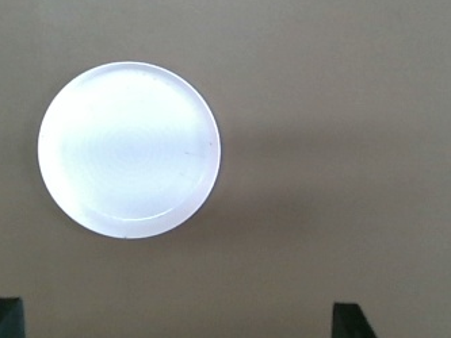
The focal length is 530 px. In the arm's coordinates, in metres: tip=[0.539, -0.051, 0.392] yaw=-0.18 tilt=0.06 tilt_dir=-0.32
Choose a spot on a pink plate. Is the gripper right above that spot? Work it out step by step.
Pink plate: pixel (127, 148)
Spot straight below the gripper: (181, 134)
Error right in the image ≈ -0.058 m
Error up in the image ≈ -0.013 m
Image right, in the arm's axes = (cos(yaw), sin(yaw)) = (cos(-0.18), sin(-0.18)) = (0.984, -0.179)
Image up, in the arm's axes = (-sin(yaw), cos(yaw)) = (0.179, 0.984)
Move = error right · image right + error up · image up = -0.058 · (0.984, -0.179) + (-0.013) · (0.179, 0.984) = (-0.059, -0.002) m
Target = tip + move = (0.539, -0.051) + (-0.059, -0.002) = (0.480, -0.053) m
Length of the move = √((-0.059)² + (-0.002)²) = 0.059 m
Lined up (within 0.02 m)? 0.059 ≥ 0.02, so no
